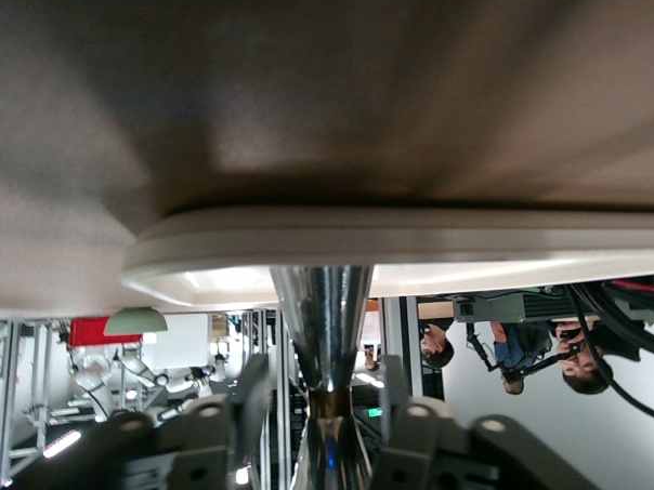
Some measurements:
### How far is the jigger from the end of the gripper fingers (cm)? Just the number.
5.9

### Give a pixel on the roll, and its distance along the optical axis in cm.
no roll in this image

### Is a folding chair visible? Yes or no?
no

